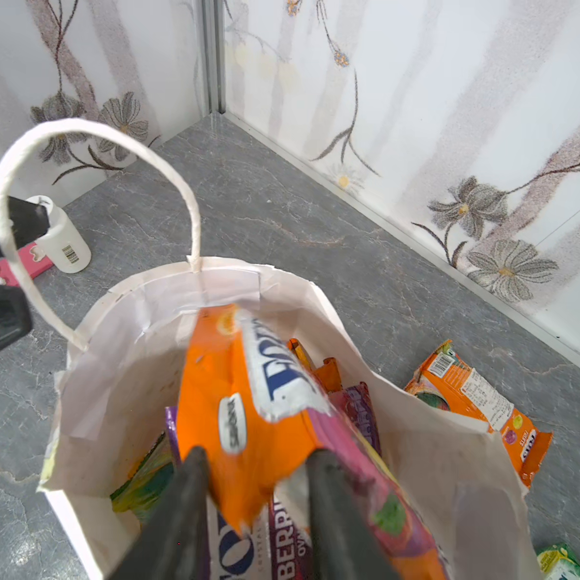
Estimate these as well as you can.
To line the orange snack packet located at x=447, y=383 up vertically with the green packet located at x=553, y=558 in the picture, must the orange snack packet located at x=447, y=383 slide to the left?
a. yes
b. no

b. no

If I nudge the orange snack packet located at x=447, y=383 away from the small white bottle located at x=64, y=244, which way does it travel in the photo, right or left?
a. right
b. left

a. right

Does nudging the green packet located at x=553, y=558 on its left side, as the camera sees it, move it farther or closer, relative to the small white bottle located at x=64, y=244?
a. farther
b. closer

a. farther

With a gradient filter shading the lower part of the frame, which of the orange snack packet located at x=447, y=383 or the green packet located at x=553, y=558 receives heavier shading?
a. the green packet
b. the orange snack packet

a. the green packet

